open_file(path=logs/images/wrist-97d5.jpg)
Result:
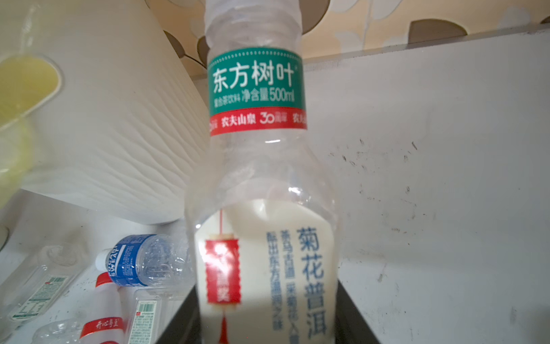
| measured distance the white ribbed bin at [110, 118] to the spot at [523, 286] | 0.436 m |
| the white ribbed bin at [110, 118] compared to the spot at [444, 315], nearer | the white ribbed bin at [110, 118] |
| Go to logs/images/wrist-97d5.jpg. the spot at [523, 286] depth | 0.250 m |
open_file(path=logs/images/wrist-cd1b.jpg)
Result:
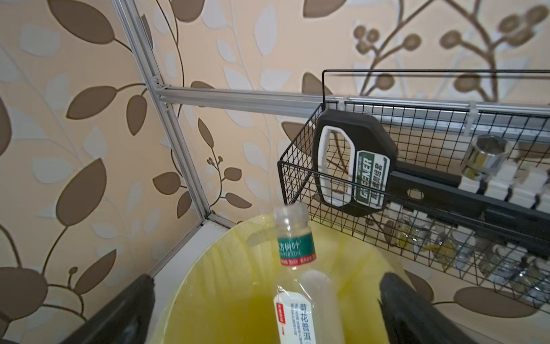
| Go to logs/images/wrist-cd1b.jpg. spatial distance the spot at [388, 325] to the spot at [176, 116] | 0.661 m |
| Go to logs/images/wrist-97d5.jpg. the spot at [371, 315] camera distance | 0.267 m |
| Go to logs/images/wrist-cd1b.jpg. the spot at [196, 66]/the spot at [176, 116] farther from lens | the spot at [176, 116] |
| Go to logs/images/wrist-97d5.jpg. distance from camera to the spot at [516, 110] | 0.327 m |
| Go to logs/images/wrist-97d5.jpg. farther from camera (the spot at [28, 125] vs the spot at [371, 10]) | the spot at [371, 10] |
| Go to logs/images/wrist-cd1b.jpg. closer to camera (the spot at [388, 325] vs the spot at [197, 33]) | the spot at [388, 325] |
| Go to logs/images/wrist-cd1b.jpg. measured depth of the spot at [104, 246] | 0.587 m |
